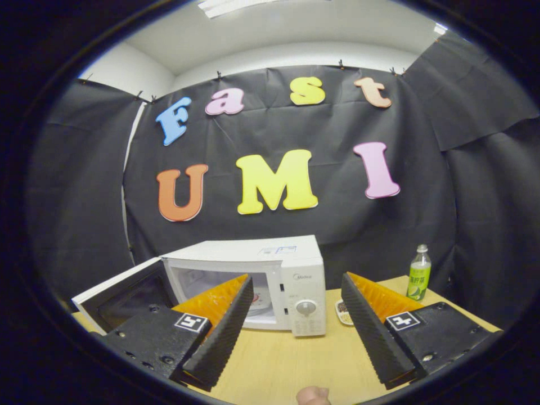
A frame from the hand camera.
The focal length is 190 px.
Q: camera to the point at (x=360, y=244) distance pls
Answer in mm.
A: 678 mm or so.
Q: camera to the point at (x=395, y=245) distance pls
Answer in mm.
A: Looks like 642 mm.
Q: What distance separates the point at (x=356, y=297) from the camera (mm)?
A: It's about 98 mm away.
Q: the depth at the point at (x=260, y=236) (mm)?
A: 751 mm.
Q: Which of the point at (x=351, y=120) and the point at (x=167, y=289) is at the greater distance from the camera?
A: It would be the point at (x=351, y=120).
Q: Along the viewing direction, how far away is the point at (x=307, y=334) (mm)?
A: The point at (x=307, y=334) sits about 304 mm away.
